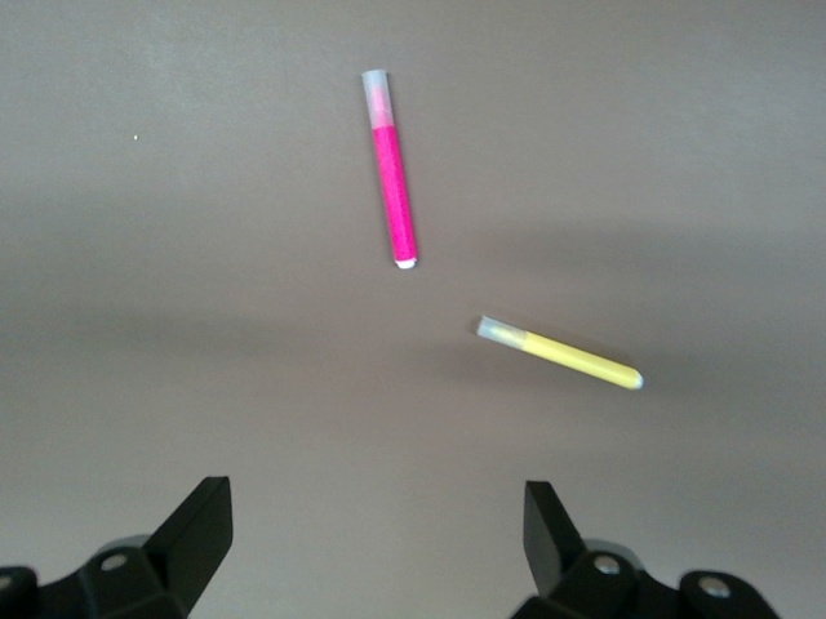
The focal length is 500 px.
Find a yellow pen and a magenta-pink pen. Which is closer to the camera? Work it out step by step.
Yellow pen: at (492, 329), depth ≈ 38.0 cm
Magenta-pink pen: at (385, 141), depth ≈ 33.4 cm
Depths: 33.4 < 38.0
Closer: magenta-pink pen
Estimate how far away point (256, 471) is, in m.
0.434
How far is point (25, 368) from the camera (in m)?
0.412
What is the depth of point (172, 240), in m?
0.373
